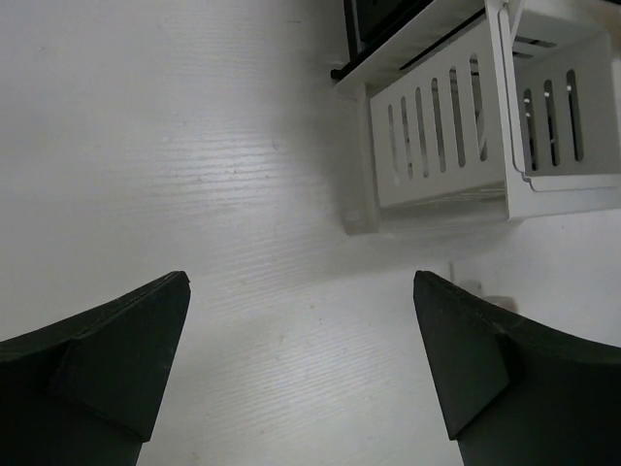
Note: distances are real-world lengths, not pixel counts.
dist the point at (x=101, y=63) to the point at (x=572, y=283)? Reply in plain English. The 3D distance between the point at (x=101, y=63) and the point at (x=572, y=283) comes to 0.440 metres.
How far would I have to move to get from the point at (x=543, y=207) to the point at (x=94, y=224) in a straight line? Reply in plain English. The point at (x=543, y=207) and the point at (x=94, y=224) are 0.221 metres apart.
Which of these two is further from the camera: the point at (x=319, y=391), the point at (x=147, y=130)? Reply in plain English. Between the point at (x=319, y=391) and the point at (x=147, y=130), the one lying at greater depth is the point at (x=319, y=391).
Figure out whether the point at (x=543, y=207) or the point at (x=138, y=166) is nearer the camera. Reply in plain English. When the point at (x=138, y=166) and the point at (x=543, y=207) are compared by distance to the camera, the closer is the point at (x=543, y=207).
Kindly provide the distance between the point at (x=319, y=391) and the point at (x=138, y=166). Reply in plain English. The point at (x=138, y=166) lies at a distance from the point at (x=319, y=391) of about 0.182 metres.
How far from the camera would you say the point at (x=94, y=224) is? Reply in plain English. The depth of the point at (x=94, y=224) is 0.202 metres.
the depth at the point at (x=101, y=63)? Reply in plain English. The scene depth at the point at (x=101, y=63) is 0.207 metres.
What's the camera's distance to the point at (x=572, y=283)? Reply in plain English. From the lens, the point at (x=572, y=283) is about 0.380 metres away.
